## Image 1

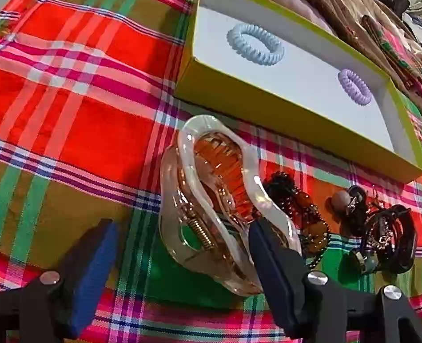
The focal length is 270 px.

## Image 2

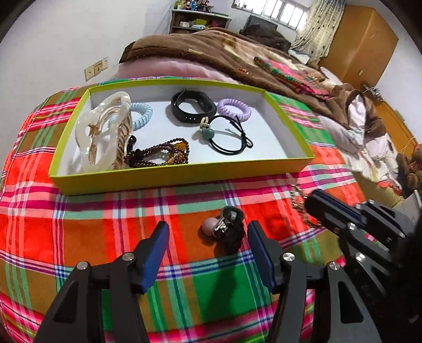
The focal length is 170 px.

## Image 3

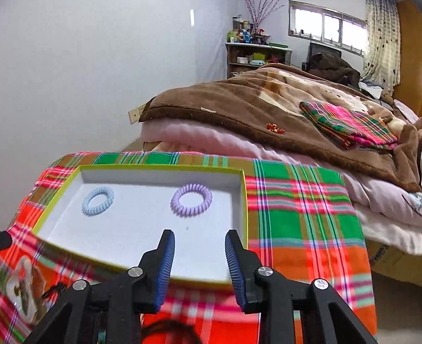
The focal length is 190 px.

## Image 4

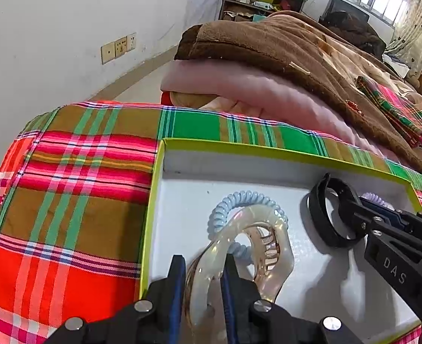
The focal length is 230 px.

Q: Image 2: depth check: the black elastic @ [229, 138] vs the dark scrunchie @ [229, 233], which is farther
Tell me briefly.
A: The black elastic is the more distant one.
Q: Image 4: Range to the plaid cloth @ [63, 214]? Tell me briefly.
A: 5.3 inches from the camera.
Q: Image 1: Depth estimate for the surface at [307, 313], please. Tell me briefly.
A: It's 2.8 inches away.
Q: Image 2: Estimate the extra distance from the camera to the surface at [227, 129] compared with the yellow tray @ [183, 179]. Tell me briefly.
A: 2.7 inches, approximately.
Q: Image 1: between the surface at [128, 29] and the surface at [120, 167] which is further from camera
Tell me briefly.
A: The surface at [128, 29], it's more distant.
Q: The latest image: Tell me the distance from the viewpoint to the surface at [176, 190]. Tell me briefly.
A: It's roughly 6.7 inches from the lens.
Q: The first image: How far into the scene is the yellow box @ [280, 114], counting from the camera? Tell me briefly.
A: Somewhere near 6.9 inches.
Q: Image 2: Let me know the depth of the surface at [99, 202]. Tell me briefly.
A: Close to 4.7 inches.
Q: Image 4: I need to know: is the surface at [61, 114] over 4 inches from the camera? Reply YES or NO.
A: YES
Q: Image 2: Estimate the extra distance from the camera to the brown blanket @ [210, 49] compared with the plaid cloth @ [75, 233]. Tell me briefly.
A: 13.2 inches behind.
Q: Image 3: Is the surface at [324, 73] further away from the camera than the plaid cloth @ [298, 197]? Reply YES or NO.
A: YES
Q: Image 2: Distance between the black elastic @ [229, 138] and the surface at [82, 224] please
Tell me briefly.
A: It's about 7.1 inches.
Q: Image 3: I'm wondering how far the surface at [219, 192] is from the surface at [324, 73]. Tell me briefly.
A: Straight line: 82.2 inches.
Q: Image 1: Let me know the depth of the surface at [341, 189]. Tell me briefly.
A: That's 7.9 inches.
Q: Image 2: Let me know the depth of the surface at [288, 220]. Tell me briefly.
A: Approximately 6.0 inches.
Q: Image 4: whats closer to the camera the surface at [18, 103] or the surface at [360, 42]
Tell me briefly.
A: The surface at [18, 103], by the look of it.
